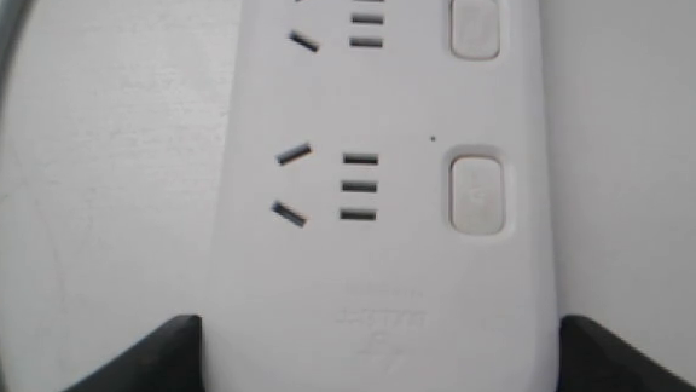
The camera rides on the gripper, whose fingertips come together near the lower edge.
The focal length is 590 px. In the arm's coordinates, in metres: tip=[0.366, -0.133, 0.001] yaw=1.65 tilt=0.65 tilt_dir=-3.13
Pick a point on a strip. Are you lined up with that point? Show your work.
Strip: pixel (381, 263)
Spot straight below the gripper: (385, 382)
Offset right in the image ≈ -0.002 m
Offset up in the image ≈ 0.022 m
Image right, in the arm's axes = (cos(yaw), sin(yaw)) = (cos(1.65), sin(1.65)) = (-0.079, 0.997)
Image up, in the arm's axes = (-sin(yaw), cos(yaw)) = (-0.997, -0.079)
Move = offset right × image right + offset up × image up = -0.002 × (-0.079, 0.997) + 0.022 × (-0.997, -0.079) = (-0.022, -0.004) m
Goal = tip + move = (0.366, -0.133) + (-0.022, -0.004) = (0.344, -0.137) m
Distance to move = √((-0.022)² + (-0.004)²) = 0.022 m
Lined up (within 0.02 m)? 0.022 ≥ 0.02, so no
